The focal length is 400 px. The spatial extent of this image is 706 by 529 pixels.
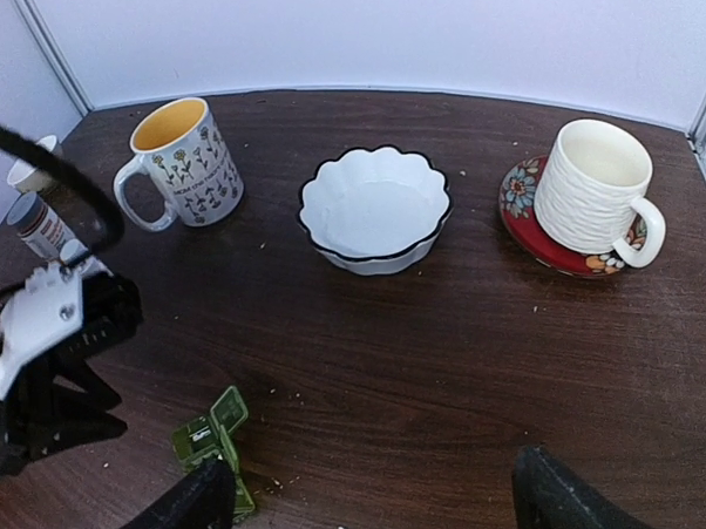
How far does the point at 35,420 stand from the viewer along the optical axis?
5.80 inches

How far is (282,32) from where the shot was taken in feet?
1.696

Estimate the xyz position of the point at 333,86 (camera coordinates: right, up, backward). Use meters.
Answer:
(-0.031, 0.270, -0.563)

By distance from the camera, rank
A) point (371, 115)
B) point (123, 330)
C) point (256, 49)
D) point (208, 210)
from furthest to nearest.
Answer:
point (256, 49)
point (371, 115)
point (208, 210)
point (123, 330)

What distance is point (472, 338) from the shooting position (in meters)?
0.310

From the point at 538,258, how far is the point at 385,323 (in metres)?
0.145

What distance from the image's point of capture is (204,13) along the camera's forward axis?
50.9 cm

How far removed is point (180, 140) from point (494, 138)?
1.136ft

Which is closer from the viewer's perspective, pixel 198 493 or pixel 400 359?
pixel 198 493

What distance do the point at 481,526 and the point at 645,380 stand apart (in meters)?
0.179

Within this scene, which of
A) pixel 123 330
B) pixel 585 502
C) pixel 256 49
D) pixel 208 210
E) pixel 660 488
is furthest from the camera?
pixel 256 49

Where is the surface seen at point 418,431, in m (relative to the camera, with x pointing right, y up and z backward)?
(0.048, -0.124, -0.275)

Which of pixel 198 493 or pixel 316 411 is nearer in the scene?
pixel 198 493

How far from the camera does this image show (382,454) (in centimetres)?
26.9

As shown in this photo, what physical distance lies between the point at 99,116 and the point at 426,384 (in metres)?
0.802

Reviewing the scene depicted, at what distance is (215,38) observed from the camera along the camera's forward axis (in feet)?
1.792

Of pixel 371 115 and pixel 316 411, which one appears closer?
pixel 316 411

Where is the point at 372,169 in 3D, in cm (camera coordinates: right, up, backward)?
(1.9, 9.7, -39.9)

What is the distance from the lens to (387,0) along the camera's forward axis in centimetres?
44.1

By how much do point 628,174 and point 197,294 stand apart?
0.423 meters

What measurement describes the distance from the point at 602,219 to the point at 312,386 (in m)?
0.275

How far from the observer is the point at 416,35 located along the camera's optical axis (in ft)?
1.556

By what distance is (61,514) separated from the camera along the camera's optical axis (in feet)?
0.843
